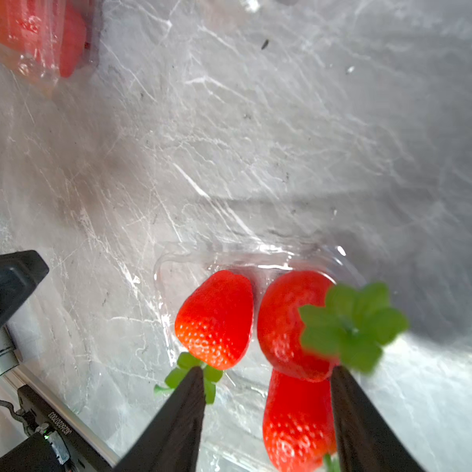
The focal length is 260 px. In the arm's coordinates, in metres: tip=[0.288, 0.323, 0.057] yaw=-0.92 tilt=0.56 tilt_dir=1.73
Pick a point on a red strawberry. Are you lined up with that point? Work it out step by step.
Red strawberry: at (297, 420)
Spot straight below the gripper: (285, 359)
Error right in the picture ≈ 0.006 m
Error up in the picture ≈ -0.025 m
Picture right, in the arm's axes = (cos(yaw), sin(yaw)) = (cos(-0.92), sin(-0.92)) = (0.606, -0.796)
Picture up, in the arm's axes = (-sin(yaw), cos(yaw)) = (0.796, 0.606)
Move = error right × picture right + error up × picture up = 0.006 × (0.606, -0.796) + (-0.025) × (0.796, 0.606) = (-0.016, -0.020) m
New position = tip + move = (0.288, 0.323) + (-0.016, -0.020) = (0.272, 0.303) m
Length of the move = √((-0.016)² + (-0.020)²) = 0.026 m
Lined up (within 0.02 m)? 0.026 ≥ 0.02, so no
